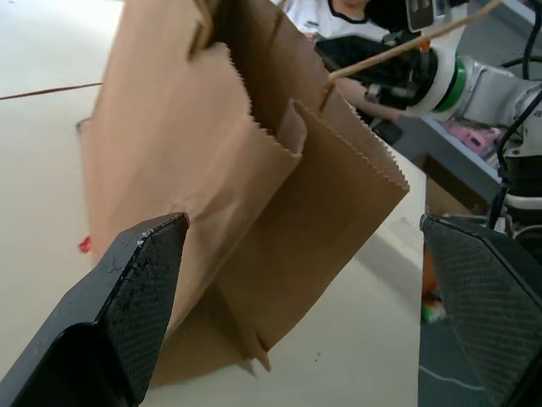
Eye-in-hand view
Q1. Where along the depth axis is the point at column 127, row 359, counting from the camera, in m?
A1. 0.062

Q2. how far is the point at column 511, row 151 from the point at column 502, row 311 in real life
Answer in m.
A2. 0.338

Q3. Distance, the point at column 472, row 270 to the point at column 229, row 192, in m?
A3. 0.064

